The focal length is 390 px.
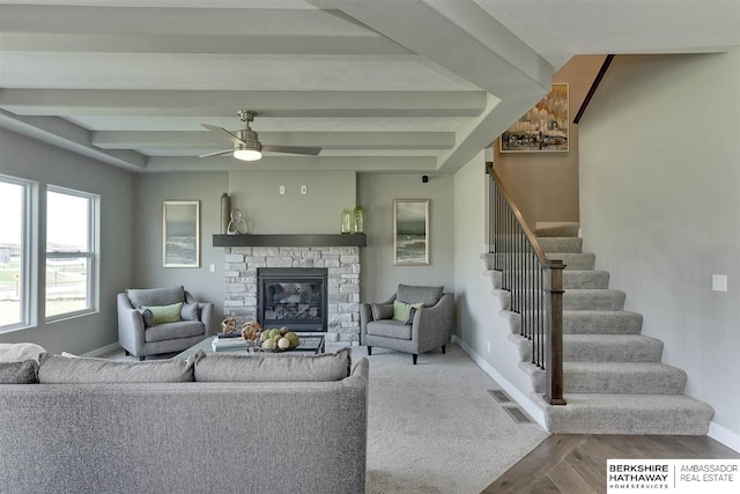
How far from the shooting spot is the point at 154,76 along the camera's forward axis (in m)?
3.05

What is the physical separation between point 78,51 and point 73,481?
7.75ft

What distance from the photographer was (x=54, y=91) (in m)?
3.29

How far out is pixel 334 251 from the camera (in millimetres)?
5750

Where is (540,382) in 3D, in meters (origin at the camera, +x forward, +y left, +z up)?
(3.18, -1.37, -1.09)

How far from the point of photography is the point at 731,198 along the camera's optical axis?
2752mm

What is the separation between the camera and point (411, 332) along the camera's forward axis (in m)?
4.77

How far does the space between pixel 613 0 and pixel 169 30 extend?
230cm

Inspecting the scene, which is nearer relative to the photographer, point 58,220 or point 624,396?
point 624,396

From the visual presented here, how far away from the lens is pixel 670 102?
10.9ft

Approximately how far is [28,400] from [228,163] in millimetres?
4263

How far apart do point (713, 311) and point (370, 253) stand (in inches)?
159

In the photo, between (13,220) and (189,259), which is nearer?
(13,220)

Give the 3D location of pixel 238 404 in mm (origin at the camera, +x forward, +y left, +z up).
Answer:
(1797, 598, -716)

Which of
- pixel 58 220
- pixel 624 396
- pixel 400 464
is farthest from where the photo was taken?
pixel 58 220

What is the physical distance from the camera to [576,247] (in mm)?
4770

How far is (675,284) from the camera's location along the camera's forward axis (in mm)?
3254

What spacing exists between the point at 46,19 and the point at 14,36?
33cm

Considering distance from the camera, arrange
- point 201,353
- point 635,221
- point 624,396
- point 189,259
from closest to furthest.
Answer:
1. point 201,353
2. point 624,396
3. point 635,221
4. point 189,259

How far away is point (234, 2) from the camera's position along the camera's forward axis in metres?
2.06

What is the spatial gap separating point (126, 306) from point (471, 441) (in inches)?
172

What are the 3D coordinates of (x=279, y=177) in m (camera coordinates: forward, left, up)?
(5.79, 1.33, 1.02)

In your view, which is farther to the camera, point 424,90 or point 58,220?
point 58,220
